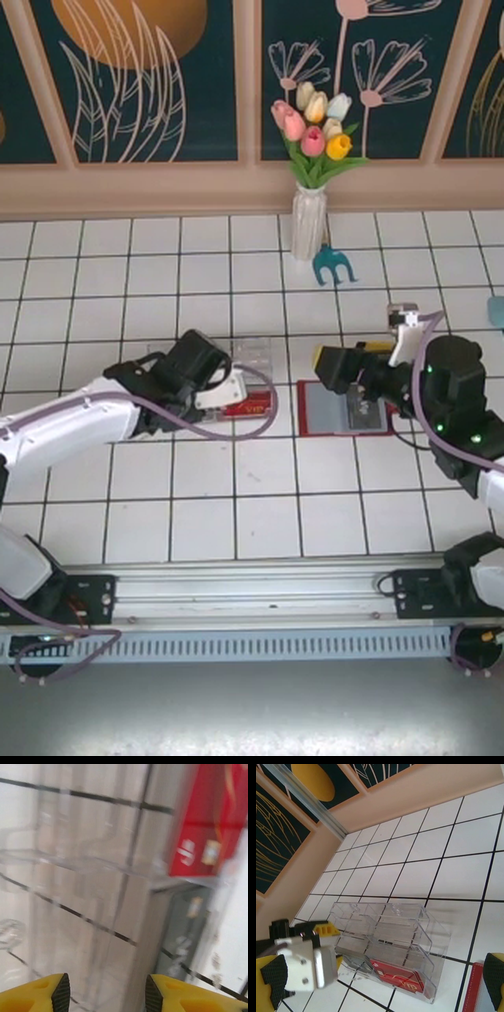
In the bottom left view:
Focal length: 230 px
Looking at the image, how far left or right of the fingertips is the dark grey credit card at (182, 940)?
4.2 cm to the right

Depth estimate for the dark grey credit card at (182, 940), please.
12.4 cm

